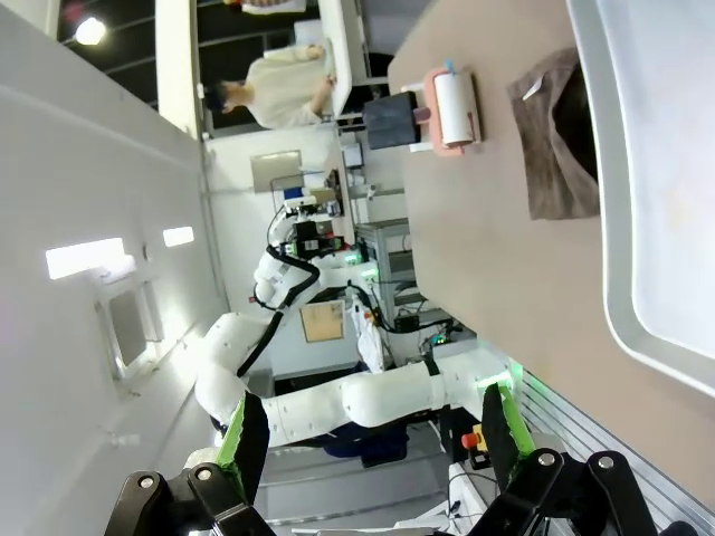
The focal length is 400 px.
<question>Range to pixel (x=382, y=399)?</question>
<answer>2.9 ft.</answer>
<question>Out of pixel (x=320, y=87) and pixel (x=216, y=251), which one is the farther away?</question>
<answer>Pixel (x=216, y=251).</answer>
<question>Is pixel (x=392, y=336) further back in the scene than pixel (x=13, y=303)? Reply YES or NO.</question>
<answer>YES.</answer>
